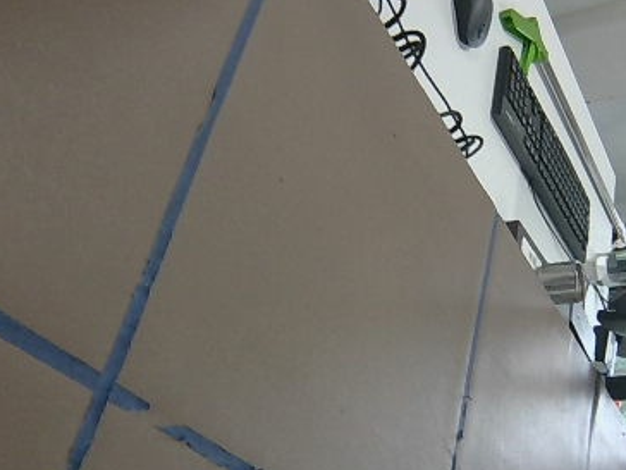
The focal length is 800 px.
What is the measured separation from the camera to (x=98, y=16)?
427 millimetres

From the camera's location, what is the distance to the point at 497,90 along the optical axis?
46.39 inches

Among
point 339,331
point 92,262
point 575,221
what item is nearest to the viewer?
point 92,262

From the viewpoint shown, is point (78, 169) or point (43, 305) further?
point (78, 169)

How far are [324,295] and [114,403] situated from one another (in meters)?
0.202

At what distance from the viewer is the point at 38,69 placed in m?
0.390

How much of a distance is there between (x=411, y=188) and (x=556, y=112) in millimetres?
845

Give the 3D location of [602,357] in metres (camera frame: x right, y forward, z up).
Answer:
(0.460, 1.236, -0.193)

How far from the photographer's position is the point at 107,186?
0.414 m

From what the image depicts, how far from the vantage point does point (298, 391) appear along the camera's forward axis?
1.721 feet

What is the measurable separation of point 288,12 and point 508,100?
68.3cm

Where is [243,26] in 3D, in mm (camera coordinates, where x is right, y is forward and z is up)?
(-44, 527, 133)

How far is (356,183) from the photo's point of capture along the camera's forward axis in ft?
2.037

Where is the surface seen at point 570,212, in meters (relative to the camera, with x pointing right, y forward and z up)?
(0.451, 1.385, 0.040)

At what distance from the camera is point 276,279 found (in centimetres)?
52.0

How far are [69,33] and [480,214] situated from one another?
516mm

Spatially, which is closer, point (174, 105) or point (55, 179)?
point (55, 179)

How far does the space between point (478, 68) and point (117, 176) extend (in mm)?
819

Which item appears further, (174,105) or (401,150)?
(401,150)

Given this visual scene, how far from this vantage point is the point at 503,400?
0.818 metres

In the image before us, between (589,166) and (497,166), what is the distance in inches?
19.70

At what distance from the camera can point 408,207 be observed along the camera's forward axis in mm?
692

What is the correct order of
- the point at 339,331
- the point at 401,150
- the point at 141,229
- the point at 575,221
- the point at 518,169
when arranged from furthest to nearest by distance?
the point at 575,221 > the point at 518,169 > the point at 401,150 > the point at 339,331 > the point at 141,229
